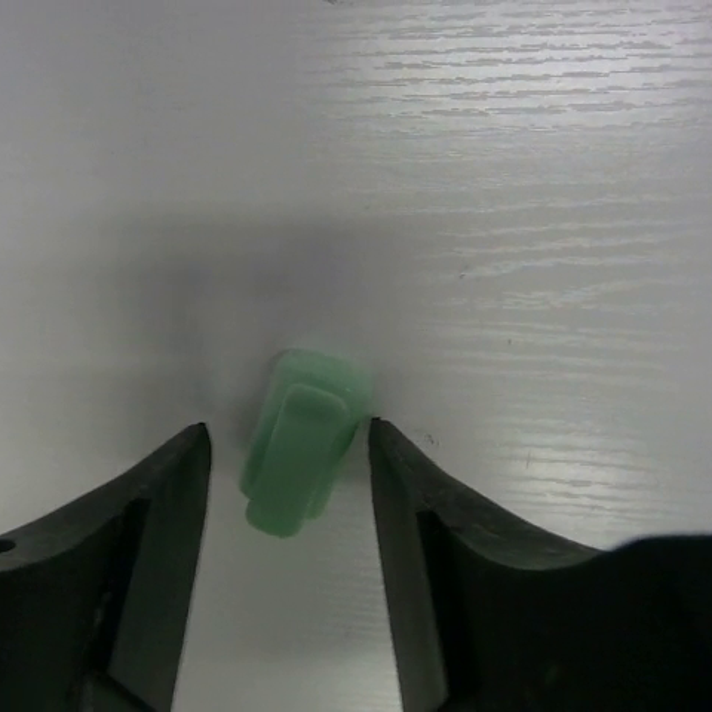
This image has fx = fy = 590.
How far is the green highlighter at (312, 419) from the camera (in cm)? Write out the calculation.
Actual span ≈ 4.8 cm
Edges: (277, 536), (332, 356)
Apparent span = √((332 − 277)² + (536 − 356)²) = 188 px
Distance from the camera = focal length × actual span ÷ apparent span = 590 × 4.8 ÷ 188 = 15.1 cm
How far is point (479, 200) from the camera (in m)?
0.135
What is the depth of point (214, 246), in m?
0.144
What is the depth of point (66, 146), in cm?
14.0
